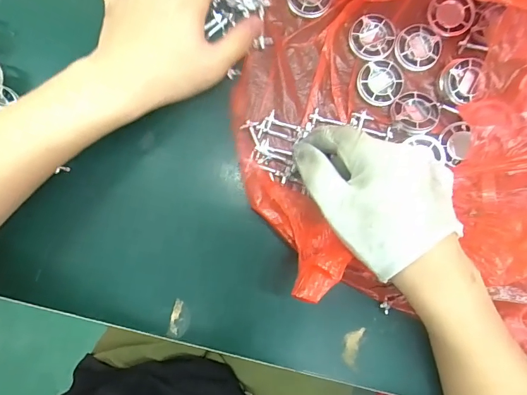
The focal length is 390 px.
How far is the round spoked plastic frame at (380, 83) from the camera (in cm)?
32.8
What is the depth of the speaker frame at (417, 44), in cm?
33.2
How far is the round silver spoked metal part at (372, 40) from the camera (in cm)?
33.1
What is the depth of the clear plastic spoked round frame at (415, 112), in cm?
32.0
